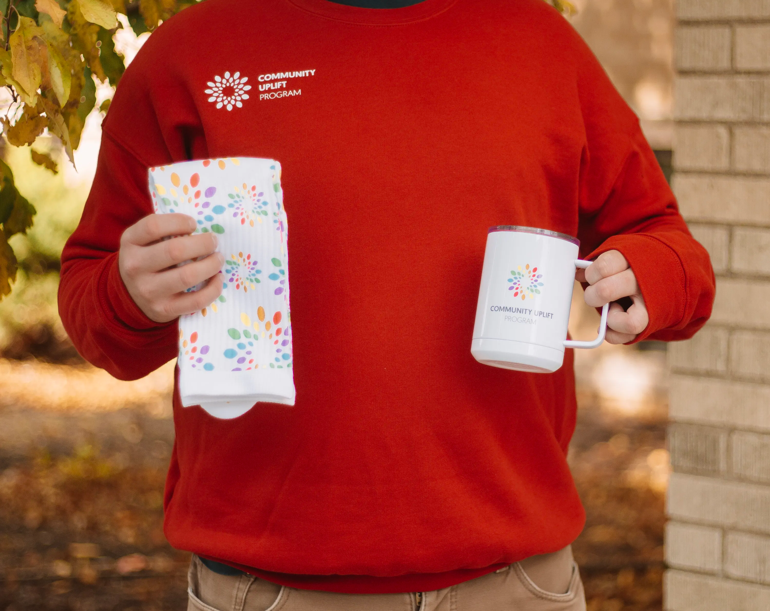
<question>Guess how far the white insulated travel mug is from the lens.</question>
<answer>1.054m</answer>
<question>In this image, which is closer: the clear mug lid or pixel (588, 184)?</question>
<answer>the clear mug lid</answer>
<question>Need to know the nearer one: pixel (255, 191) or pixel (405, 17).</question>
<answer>pixel (255, 191)</answer>
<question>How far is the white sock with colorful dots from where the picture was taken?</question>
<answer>1.005m</answer>
